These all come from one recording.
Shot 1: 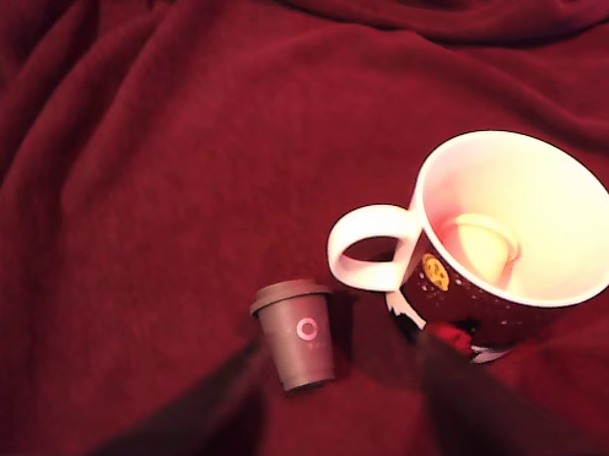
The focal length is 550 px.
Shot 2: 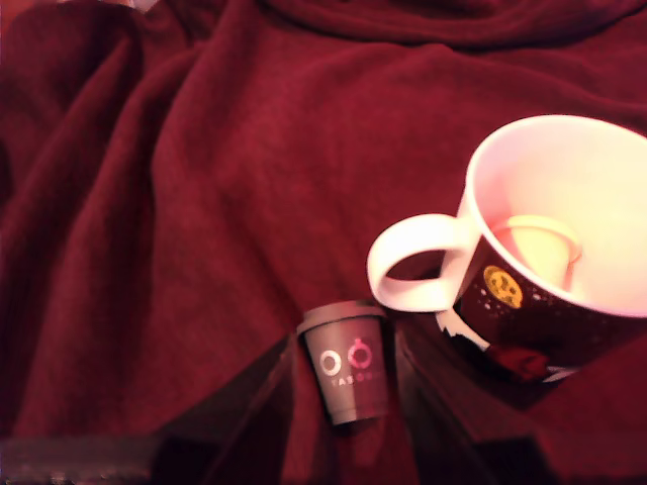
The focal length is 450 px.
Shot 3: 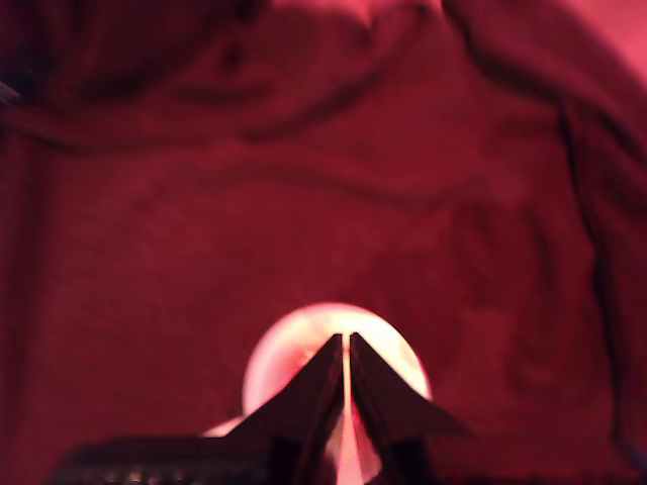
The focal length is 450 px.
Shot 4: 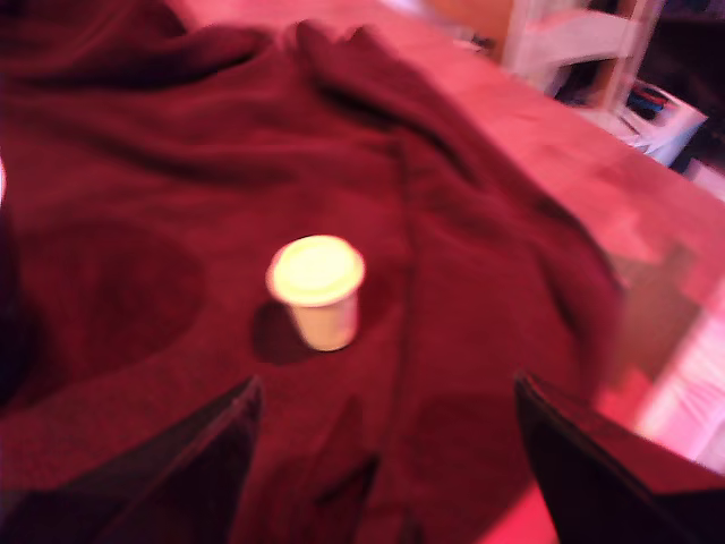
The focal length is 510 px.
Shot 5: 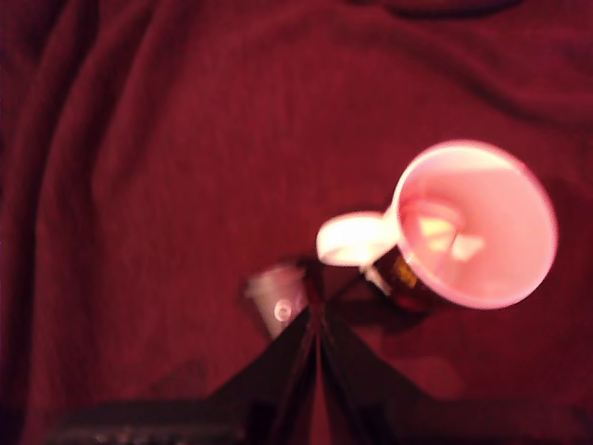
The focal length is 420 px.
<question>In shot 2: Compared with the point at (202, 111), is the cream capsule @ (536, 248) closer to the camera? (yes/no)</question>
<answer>yes</answer>
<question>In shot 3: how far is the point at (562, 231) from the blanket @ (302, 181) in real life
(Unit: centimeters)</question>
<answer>18.9 cm</answer>
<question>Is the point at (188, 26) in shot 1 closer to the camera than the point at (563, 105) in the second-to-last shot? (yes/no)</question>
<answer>yes</answer>
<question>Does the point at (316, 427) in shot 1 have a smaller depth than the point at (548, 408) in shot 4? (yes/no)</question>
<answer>no</answer>
